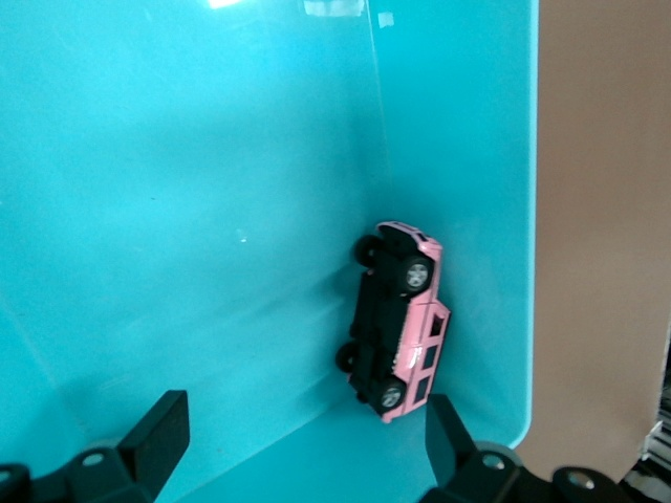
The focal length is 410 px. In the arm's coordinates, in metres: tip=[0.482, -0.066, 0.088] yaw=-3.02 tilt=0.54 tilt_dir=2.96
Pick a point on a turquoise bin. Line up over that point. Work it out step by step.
Turquoise bin: pixel (189, 209)
Where the gripper would land: (239, 317)
Offset right in the picture ≈ -0.023 m
Offset up in the picture ≈ 0.068 m
Picture right, in the arm's axes = (cos(yaw), sin(yaw)) = (cos(-3.02), sin(-3.02)) = (-0.993, -0.121)
Picture up, in the arm's axes = (-sin(yaw), cos(yaw)) = (0.121, -0.993)
Move = offset right × picture right + offset up × picture up = -0.023 × (-0.993, -0.121) + 0.068 × (0.121, -0.993) = (0.031, -0.065) m
New position = tip + move = (0.482, -0.066) + (0.031, -0.065) = (0.513, -0.131) m
Distance to move = √(0.031² + (-0.065)²) = 0.072 m
Already lined up (within 0.02 m)? 0.072 ≥ 0.02, so no
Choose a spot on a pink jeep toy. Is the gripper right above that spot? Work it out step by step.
Pink jeep toy: pixel (416, 333)
Where the gripper would land: (239, 317)
Offset right in the picture ≈ 0.095 m
Offset up in the picture ≈ -0.014 m
Picture right, in the arm's axes = (cos(yaw), sin(yaw)) = (cos(-3.02), sin(-3.02)) = (-0.993, -0.121)
Picture up, in the arm's axes = (-sin(yaw), cos(yaw)) = (0.121, -0.993)
Move = offset right × picture right + offset up × picture up = 0.095 × (-0.993, -0.121) + (-0.014) × (0.121, -0.993) = (-0.096, 0.002) m
New position = tip + move = (0.482, -0.066) + (-0.096, 0.002) = (0.386, -0.064) m
Distance to move = √((-0.096)² + 0.002²) = 0.096 m
Lined up (within 0.02 m)? 0.096 ≥ 0.02, so no
